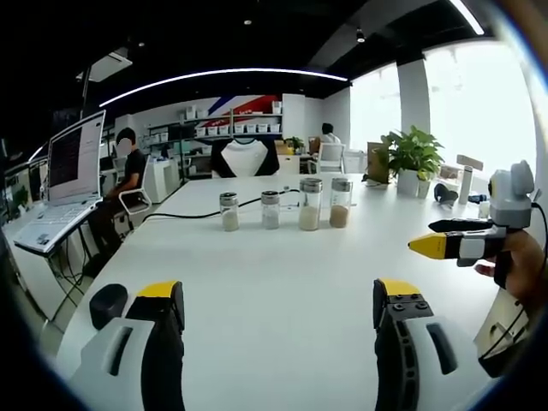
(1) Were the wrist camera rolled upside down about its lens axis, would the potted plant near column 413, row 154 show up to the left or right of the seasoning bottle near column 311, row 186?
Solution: Left.
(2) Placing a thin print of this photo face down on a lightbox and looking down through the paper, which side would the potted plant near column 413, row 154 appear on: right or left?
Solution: Left.
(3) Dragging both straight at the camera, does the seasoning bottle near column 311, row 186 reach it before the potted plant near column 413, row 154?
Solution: Yes.
